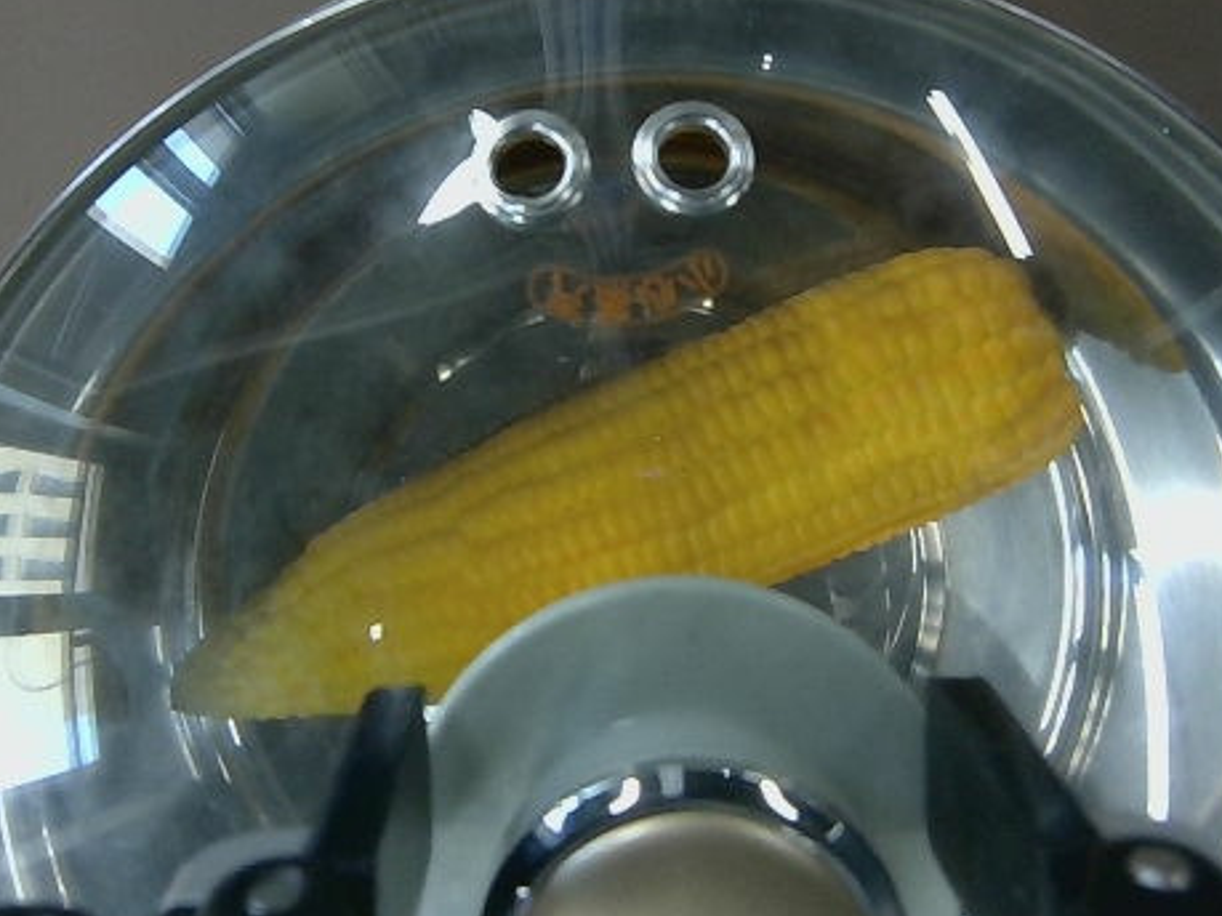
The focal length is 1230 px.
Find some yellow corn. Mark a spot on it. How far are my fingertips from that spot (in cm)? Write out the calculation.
Where the fingertips would meet: pixel (674, 739), depth ≈ 16.0 cm
Yellow corn: pixel (903, 390), depth ≈ 21.7 cm
Forward = object depth - fingertip depth = 21.7 - 16.0 = 5.7 cm
Right of the fingertips ≈ 4.4 cm
Down from the fingertips ≈ -4.0 cm
Straight-line distance = √(forward² + right² + down²) = √(5.7² + 4.4² + (-4.0)²) = 8.2 cm
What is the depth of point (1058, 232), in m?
0.199
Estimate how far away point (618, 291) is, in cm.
25.7
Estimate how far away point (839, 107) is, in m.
0.195
